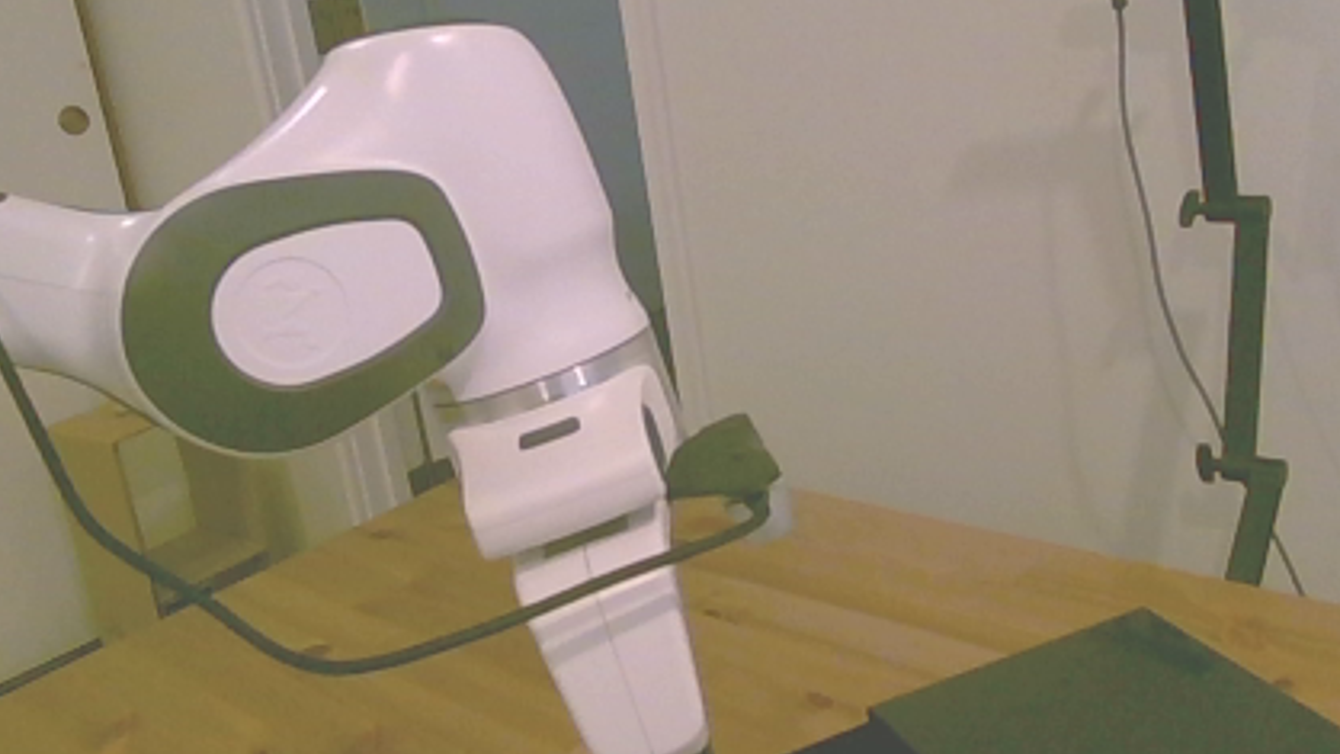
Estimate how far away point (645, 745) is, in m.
0.39
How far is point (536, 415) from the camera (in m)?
0.44
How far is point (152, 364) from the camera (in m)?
0.38
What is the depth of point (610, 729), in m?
0.39
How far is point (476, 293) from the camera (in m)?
0.41
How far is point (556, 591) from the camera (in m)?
0.39
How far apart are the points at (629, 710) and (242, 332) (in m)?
0.17
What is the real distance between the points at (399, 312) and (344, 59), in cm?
9.6
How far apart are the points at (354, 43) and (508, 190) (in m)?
0.07
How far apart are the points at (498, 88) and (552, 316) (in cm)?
8.1
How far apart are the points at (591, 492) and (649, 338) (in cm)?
8.5
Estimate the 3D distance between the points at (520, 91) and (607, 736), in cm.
21.7
